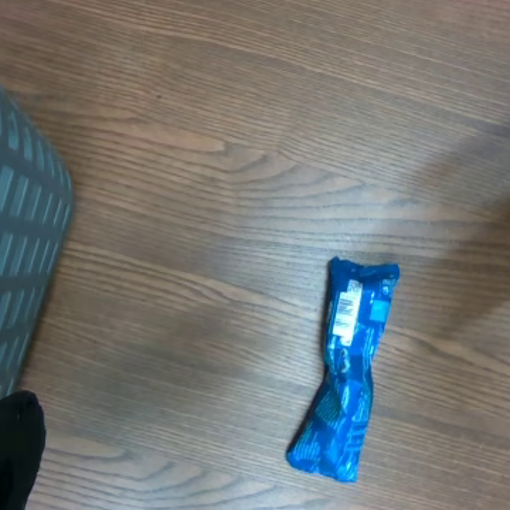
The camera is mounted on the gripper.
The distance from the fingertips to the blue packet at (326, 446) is 31.5 cm.
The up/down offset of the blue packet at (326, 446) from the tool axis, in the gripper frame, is 23.8 cm down.
